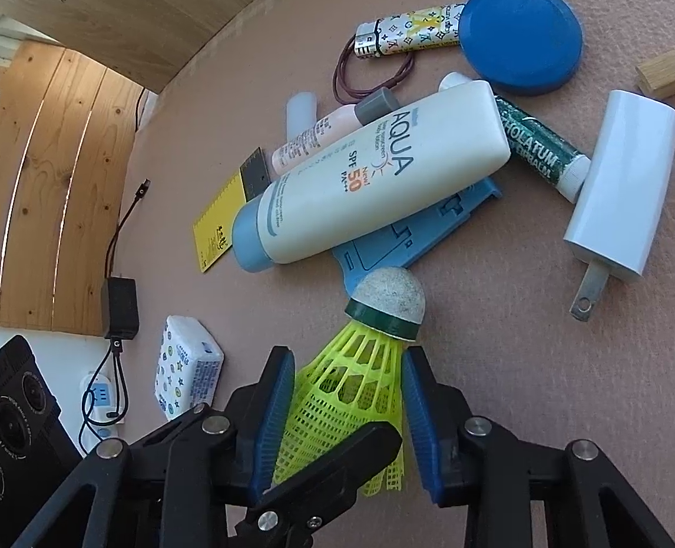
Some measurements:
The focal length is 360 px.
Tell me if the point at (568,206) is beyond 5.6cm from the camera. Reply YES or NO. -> YES
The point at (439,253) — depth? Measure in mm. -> Maybe 137mm.
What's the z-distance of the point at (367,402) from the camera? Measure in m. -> The depth is 0.106m.
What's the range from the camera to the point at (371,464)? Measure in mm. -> 102mm, roughly.
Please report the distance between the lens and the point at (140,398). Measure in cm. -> The camera is 35.5cm from the point at (140,398).
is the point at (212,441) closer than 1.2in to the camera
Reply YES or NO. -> NO
